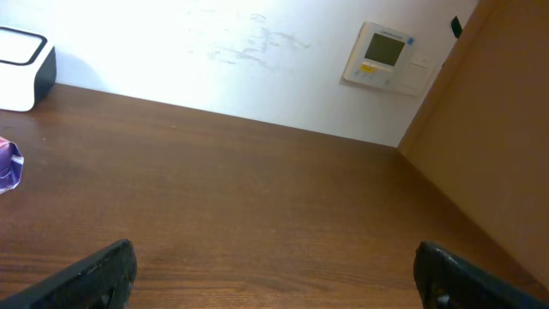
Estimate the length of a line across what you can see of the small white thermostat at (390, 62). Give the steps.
Actual span ~ 12.3 cm
Endpoints: (382, 87), (400, 33)
Span in the image = sqrt((400 - 382)**2 + (87 - 33)**2) = 57 px
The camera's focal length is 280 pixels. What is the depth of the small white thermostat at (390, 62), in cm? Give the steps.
Depth = focal length * actual span / span in the image = 280 * 12.3 / 57 = 60.4 cm
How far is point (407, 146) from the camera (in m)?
0.739
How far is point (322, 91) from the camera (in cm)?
64.6
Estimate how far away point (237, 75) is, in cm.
59.2
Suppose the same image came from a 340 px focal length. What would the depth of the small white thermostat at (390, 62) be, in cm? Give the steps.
Depth = focal length * actual span / span in the image = 340 * 12.3 / 57 = 73.4 cm
